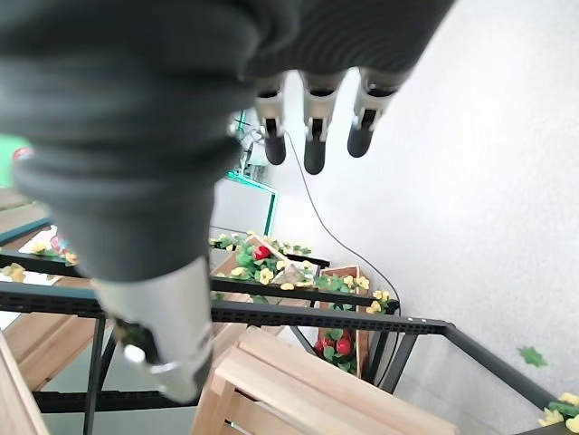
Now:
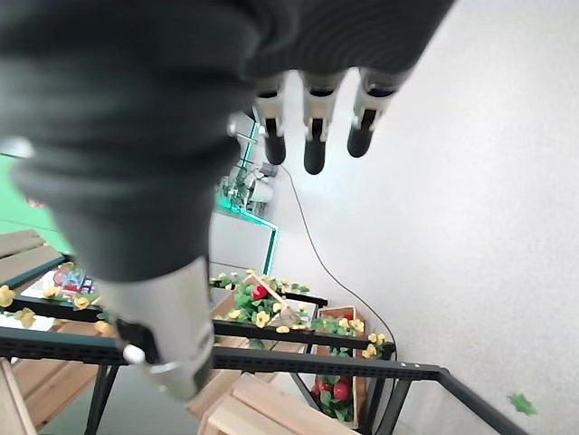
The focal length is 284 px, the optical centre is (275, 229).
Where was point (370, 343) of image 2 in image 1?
[375, 300]
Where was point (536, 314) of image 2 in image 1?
[553, 267]
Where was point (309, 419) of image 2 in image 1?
[321, 371]
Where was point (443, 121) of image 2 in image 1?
[461, 65]
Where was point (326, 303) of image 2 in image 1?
[328, 264]
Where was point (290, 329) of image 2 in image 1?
[295, 286]
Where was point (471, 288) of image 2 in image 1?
[484, 243]
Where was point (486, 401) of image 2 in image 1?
[493, 353]
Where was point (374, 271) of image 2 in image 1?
[379, 230]
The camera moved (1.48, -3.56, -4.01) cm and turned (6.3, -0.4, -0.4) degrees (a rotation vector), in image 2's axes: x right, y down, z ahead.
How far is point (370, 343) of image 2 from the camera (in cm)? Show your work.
Same point in image 1: (375, 300)
Lens distortion: small
Corrected for the turn = (375, 300) rotated by (-6.3, 0.4, 0.4) degrees = (380, 335)
Shift in x = 380 - 370 = 10 px
Pixels from centre = 380 - 275 = 105 px
Depth = (focal length * move right - pixels from centre * move ahead) / shift = (284 * 1.48 - 105 * (-4.01)) / 10 = (420.32 - (-421.05)) / 10 = 841.37 / 10 = 84.1 cm
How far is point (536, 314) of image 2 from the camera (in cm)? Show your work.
Same point in image 1: (553, 267)
Lens distortion: small
Corrected for the turn = (553, 267) rotated by (-6.3, 0.4, 0.4) degrees = (563, 302)
Shift in x = 563 - 536 = 27 px
Pixels from centre = 563 - 275 = 288 px
Depth = (focal length * move right - pixels from centre * move ahead) / shift = (284 * 1.48 - 288 * (-4.01)) / 27 = (420.32 - (-1154.88)) / 27 = 1575.2 / 27 = 58.3 cm
